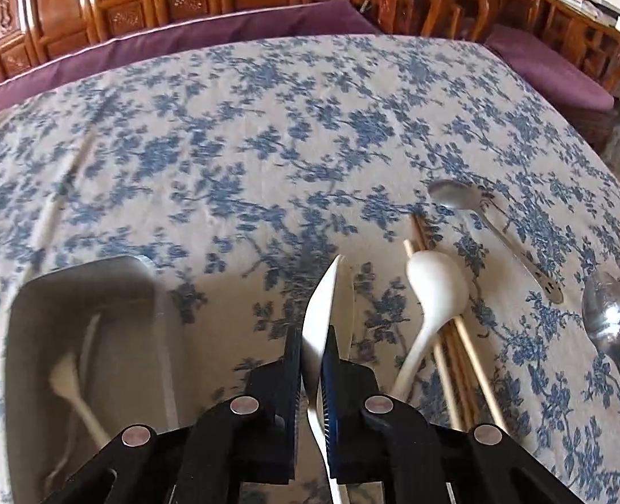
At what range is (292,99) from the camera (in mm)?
388

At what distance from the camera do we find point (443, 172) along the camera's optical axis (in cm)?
32.2

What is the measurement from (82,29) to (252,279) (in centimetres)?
120.1

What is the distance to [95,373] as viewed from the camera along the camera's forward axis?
0.659ft

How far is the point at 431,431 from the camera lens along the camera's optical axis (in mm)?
68

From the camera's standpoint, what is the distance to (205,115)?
1.214 ft

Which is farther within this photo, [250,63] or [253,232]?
[250,63]

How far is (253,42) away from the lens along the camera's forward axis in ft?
1.627

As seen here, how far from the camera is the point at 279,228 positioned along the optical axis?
0.278 meters

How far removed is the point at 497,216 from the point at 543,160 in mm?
146

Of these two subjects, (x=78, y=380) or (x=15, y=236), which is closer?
(x=78, y=380)

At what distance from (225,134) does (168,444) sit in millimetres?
332

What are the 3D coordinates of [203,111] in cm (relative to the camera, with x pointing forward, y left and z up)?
(37.4, 12.5, 16.5)

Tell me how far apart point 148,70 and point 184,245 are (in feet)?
1.201

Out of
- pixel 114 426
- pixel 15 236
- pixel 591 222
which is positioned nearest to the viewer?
pixel 114 426

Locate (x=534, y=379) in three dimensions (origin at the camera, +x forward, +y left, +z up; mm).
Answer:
(206, -164, -94)

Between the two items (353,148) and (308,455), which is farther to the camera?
(353,148)

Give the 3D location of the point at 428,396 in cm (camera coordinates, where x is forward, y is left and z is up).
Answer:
(20.4, -7.6, -9.3)

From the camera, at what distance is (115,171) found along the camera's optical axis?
0.318m

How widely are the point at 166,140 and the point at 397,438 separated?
1.194ft

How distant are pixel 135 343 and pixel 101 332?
3.2 cm

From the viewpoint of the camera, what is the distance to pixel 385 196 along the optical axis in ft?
0.986

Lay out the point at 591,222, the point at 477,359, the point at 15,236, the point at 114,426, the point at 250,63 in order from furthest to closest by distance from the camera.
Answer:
the point at 250,63
the point at 591,222
the point at 15,236
the point at 477,359
the point at 114,426
